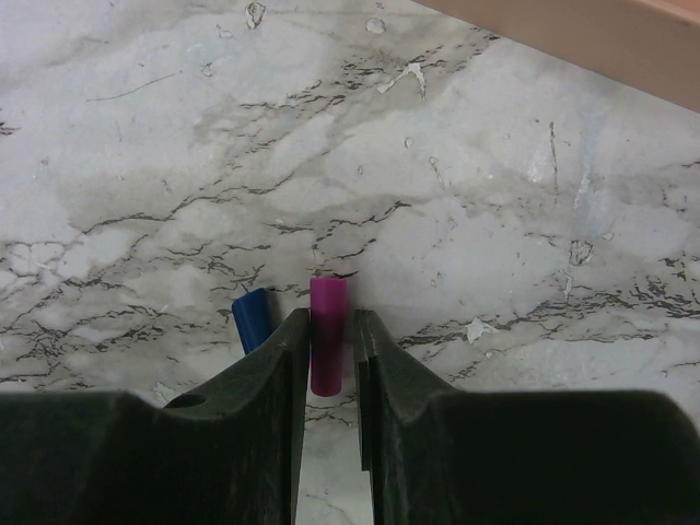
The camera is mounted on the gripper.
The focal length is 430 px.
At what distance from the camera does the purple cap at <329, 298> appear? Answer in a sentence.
I'd say 14.4 cm.
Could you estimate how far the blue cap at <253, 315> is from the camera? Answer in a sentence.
It's roughly 15.1 cm from the lens.
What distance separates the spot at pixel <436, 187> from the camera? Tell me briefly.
14.7 cm, roughly.
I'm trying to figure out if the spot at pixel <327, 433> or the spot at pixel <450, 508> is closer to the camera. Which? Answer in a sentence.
It's the spot at pixel <450, 508>.
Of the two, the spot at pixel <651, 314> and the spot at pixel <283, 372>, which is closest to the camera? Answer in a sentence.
Pretty sure it's the spot at pixel <283, 372>.
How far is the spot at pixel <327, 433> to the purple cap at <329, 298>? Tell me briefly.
Best guess: 5.7 cm.
